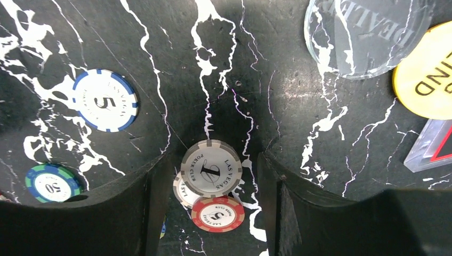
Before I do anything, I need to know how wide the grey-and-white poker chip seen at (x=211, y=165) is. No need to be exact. 4 centimetres
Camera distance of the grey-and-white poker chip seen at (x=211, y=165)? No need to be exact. 15 centimetres
